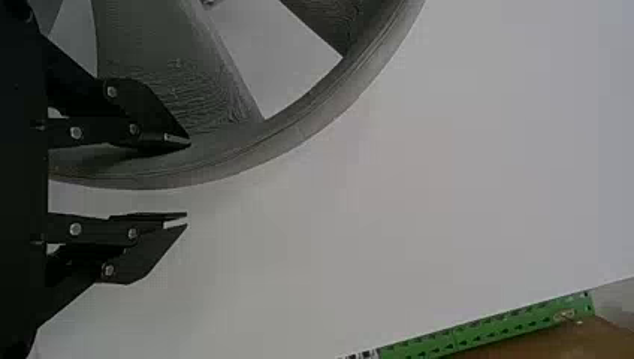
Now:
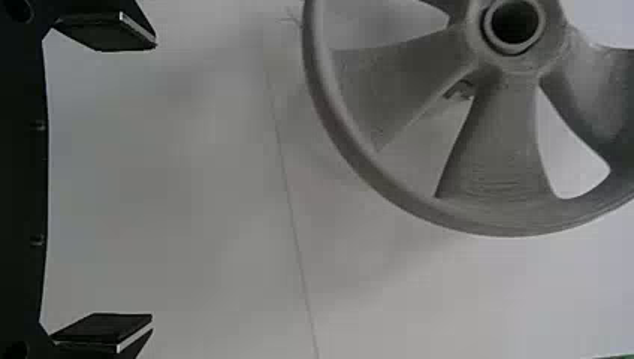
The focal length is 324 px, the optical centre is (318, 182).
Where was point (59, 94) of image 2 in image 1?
out of view
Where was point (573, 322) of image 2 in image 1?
[371, 273]
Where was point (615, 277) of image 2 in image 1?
[418, 208]
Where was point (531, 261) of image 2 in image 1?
[312, 199]
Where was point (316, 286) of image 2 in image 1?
hidden
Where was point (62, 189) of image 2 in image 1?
out of view
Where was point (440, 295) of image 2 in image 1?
[199, 260]
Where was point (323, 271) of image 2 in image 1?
hidden
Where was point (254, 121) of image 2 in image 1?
out of view
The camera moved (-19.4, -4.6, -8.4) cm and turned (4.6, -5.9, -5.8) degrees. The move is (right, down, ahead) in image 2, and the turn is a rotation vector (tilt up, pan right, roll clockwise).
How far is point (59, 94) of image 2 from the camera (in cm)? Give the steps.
Match in image 1: out of view, so can't triangulate
Depth ≈ 38.2 cm
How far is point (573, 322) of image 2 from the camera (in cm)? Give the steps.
Match in image 1: (371, 273)
Lens distortion: small
With the camera's turn undone = (371, 273) rotated by (-4.6, 5.9, 5.8) degrees = (396, 311)
Shift in x = 396 - 573 = -177 px
Pixels from centre = 396 - 318 = 78 px
Depth = (focal length * move right - pixels from centre * move ahead) / shift = (324 * (-19.4) - 78 * (-8.4)) / (-177) = (-6285.6 - (-655.2)) / (-177) = -5630.4 / (-177) = 31.8 cm
